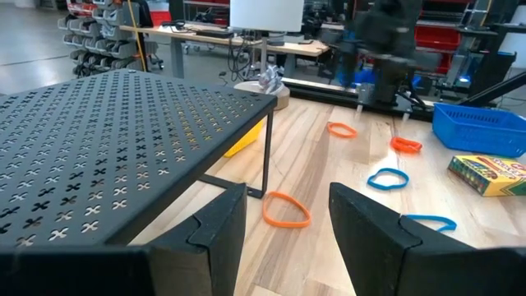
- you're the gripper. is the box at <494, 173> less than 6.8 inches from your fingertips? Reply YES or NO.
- NO
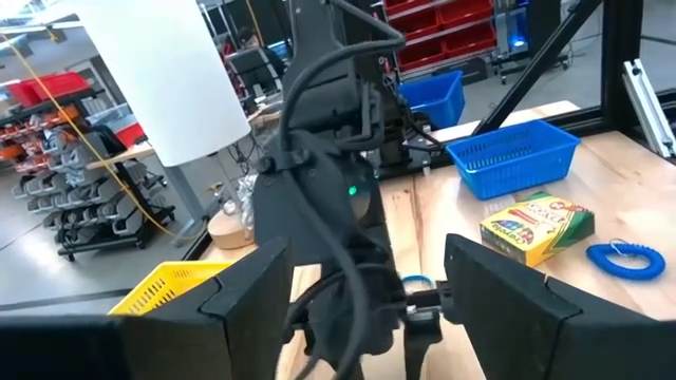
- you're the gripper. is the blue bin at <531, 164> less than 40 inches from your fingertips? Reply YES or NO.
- YES
